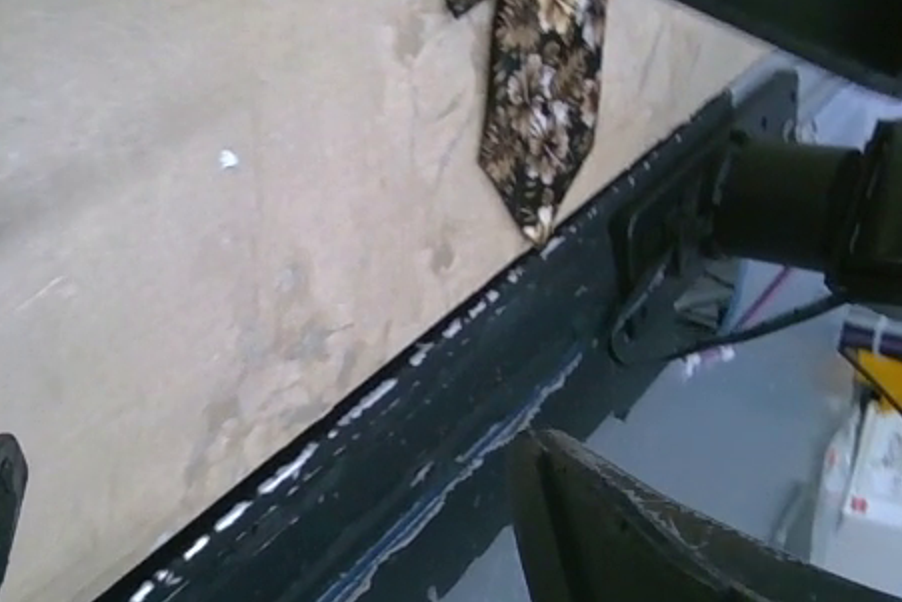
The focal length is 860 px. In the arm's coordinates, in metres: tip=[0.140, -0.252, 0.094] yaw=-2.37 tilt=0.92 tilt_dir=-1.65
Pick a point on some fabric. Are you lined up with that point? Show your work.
Fabric: at (529, 137)
Spot straight below the gripper: (41, 338)
Error right in the picture ~ 0.203 m
Error up in the picture ~ 0.037 m
Picture right, in the arm's axes = (cos(yaw), sin(yaw)) = (cos(-2.37), sin(-2.37)) = (-0.717, -0.697)
Picture up, in the arm's axes = (-sin(yaw), cos(yaw)) = (0.697, -0.717)
Move = error right * picture right + error up * picture up = 0.203 * (-0.717, -0.697) + 0.037 * (0.697, -0.717) = (-0.120, -0.168) m
Target = tip + move = (0.140, -0.252) + (-0.120, -0.168) = (0.020, -0.420) m
Distance to move = sqrt((-0.120)**2 + (-0.168)**2) = 0.206 m
Lined up (within 0.02 m)? 0.206 >= 0.02, so no
